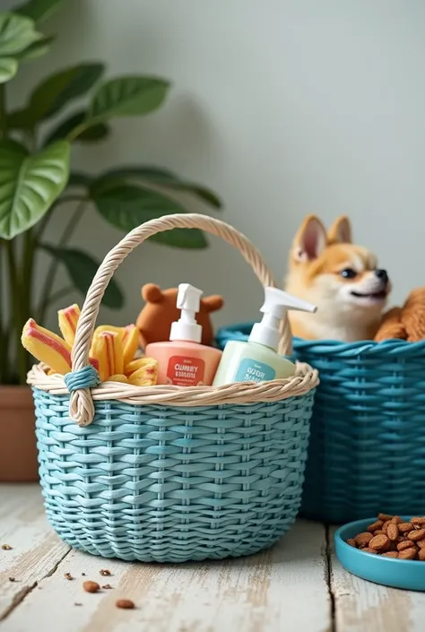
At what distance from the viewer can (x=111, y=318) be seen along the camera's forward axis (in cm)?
161

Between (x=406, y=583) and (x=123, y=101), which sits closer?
(x=406, y=583)

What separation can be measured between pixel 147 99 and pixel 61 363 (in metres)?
0.66

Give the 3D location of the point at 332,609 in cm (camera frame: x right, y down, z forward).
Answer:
(13, 31, 84)

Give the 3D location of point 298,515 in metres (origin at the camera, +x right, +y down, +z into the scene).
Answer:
(0.13, 0.30, 1.19)

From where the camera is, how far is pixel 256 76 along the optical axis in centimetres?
153

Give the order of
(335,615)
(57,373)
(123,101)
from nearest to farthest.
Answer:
(335,615), (57,373), (123,101)

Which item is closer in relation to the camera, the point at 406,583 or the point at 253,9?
the point at 406,583

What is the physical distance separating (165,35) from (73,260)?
1.60ft

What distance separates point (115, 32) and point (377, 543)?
1.13m

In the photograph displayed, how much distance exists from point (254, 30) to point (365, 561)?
1.04 meters

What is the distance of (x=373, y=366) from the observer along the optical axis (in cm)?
108

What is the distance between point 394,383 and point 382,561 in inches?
10.5

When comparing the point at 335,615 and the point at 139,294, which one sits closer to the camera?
the point at 335,615

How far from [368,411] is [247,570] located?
0.92ft

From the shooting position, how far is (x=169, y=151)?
5.15ft

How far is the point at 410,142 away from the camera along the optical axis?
1.48m

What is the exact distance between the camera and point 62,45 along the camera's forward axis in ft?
5.22

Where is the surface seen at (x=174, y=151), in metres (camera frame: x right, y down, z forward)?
(-0.08, -0.33, 1.57)

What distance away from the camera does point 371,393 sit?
1.08 metres

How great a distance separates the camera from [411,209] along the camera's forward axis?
1.49 meters

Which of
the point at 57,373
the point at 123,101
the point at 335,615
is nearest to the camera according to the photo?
the point at 335,615

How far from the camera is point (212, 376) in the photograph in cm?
100
